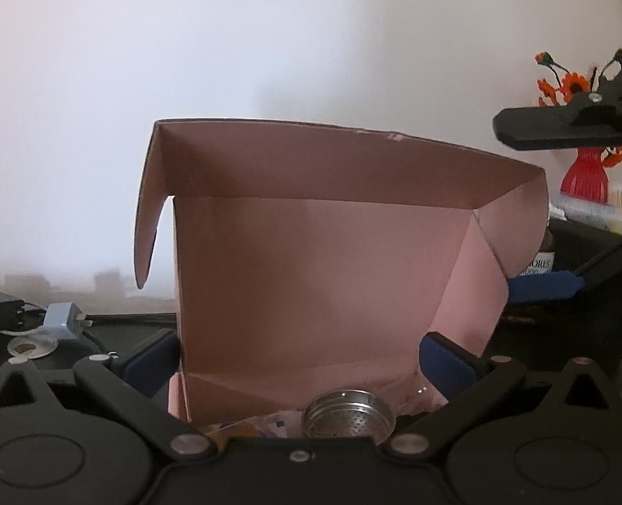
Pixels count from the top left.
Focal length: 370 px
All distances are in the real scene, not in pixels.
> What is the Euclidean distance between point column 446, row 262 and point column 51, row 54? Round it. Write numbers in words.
forty-eight centimetres
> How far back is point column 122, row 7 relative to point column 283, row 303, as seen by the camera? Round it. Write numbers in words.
fifteen centimetres
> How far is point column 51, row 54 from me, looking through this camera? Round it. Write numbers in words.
thirty-three centimetres
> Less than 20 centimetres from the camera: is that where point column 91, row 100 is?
no
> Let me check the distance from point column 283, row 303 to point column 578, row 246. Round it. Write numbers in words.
forty-seven centimetres
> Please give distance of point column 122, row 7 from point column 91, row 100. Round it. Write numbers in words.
thirteen centimetres
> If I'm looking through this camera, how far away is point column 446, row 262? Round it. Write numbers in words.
twenty-two centimetres
